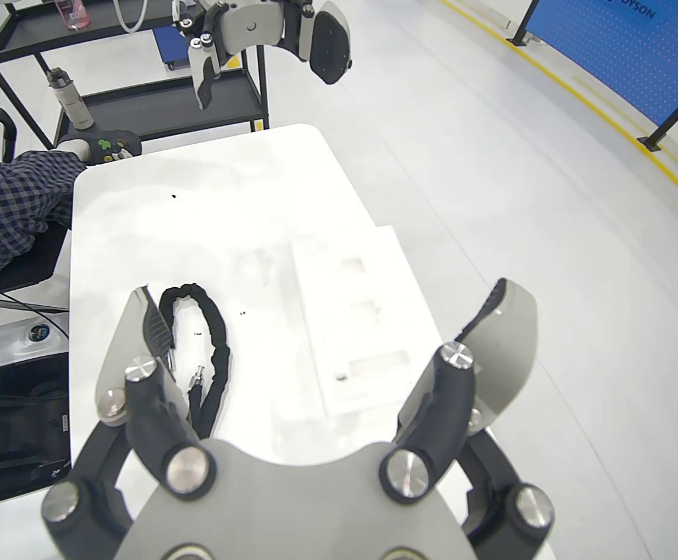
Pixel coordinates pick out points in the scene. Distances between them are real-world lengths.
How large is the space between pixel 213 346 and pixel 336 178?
444 millimetres

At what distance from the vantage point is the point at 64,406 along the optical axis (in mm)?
651

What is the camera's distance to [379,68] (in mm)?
2029

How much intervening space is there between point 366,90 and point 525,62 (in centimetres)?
158.1

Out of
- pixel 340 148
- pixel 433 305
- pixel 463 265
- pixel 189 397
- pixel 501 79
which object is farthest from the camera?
pixel 501 79

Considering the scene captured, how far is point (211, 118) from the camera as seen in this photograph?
3.368ft

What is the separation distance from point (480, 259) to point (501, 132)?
1031 millimetres

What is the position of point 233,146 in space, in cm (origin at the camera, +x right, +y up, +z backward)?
(-26.3, 32.9, -67.7)

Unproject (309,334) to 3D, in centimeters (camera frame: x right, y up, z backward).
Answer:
(-5.5, -9.4, -49.5)

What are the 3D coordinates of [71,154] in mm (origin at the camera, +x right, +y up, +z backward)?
(-703, 329, -651)

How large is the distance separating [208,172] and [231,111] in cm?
59.8

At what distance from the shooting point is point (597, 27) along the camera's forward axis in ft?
6.697

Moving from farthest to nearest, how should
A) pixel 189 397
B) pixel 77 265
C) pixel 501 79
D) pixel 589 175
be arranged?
pixel 501 79 > pixel 589 175 > pixel 77 265 > pixel 189 397

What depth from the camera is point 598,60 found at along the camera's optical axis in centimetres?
214.6

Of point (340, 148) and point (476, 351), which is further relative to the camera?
point (340, 148)

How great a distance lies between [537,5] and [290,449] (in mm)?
3609

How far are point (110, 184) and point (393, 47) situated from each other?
247.2 centimetres

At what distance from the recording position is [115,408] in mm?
73

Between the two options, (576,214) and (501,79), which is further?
(501,79)

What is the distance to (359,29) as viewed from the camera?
229.8cm

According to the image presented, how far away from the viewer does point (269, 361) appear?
465 mm

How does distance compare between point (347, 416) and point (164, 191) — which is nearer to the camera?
point (347, 416)

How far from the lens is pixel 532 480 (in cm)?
97.6
